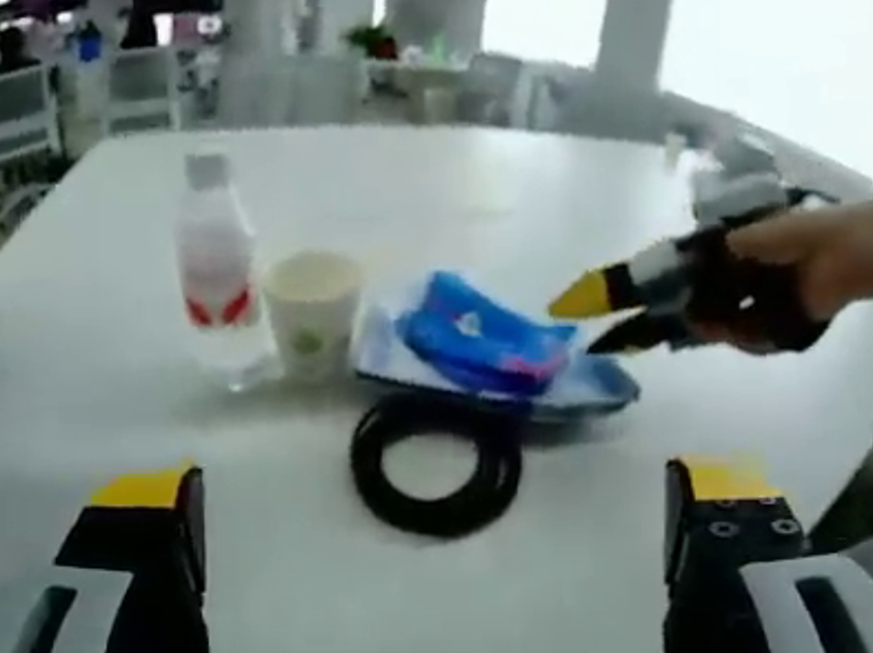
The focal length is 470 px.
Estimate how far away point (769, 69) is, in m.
1.89
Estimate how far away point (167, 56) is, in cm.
211.2
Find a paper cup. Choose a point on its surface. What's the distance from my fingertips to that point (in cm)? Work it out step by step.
Where the fingertips would meet: at (413, 451), depth ~ 12.4 cm
Paper cup: at (314, 287), depth ~ 32.6 cm
Forward = object depth - fingertip depth = 32.6 - 12.4 = 20.2 cm
Right of the fingertips ~ -7.3 cm
Down from the fingertips ~ -3.8 cm
Total distance = sqrt(forward**2 + right**2 + down**2) = sqrt(20.2**2 + (-7.3)**2 + (-3.8)**2) = 21.8 cm
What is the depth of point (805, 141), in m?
1.77
